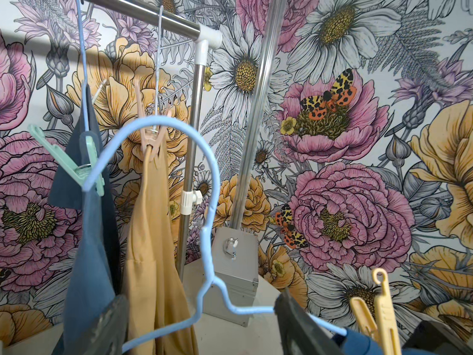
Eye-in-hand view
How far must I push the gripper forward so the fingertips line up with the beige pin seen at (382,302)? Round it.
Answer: Approximately 5 centimetres.
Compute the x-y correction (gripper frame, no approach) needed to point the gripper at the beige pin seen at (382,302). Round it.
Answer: Move 14 centimetres to the right and 7 centimetres down.
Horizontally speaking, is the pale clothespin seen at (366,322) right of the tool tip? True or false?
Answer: true
